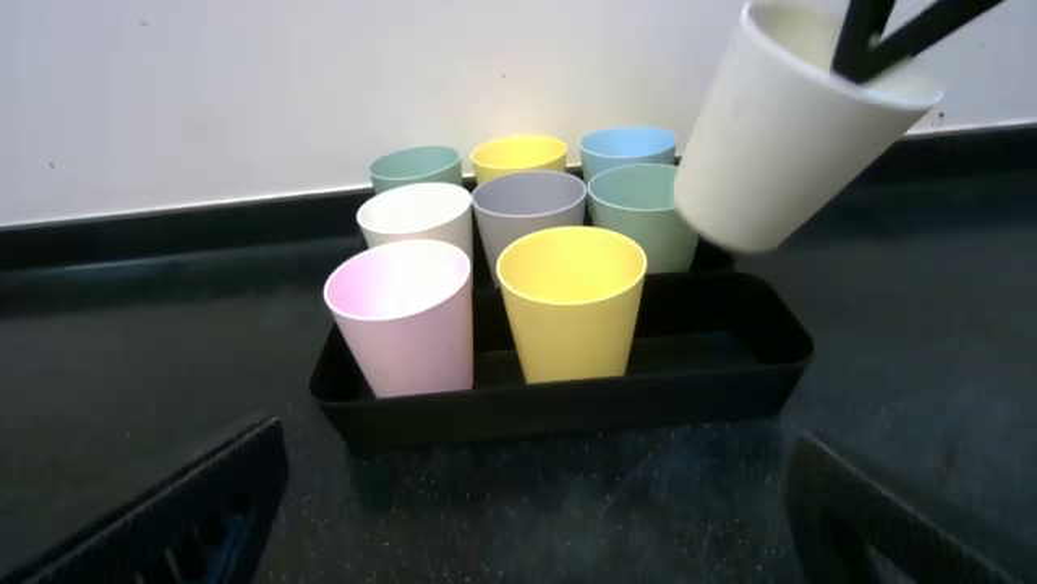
When the pink cup seen at [397, 291] is spotted after the yellow cup seen at [571, 268] during a straight side-to-side glance across the photo, toward which side, right or left, is the glance moving? Answer: left
Sweeping your eyes across this photo in one direction, from which side, right or left, should you start so that the yellow cup seen at [571, 268] is seen before the pink cup seen at [397, 291]? Answer: right
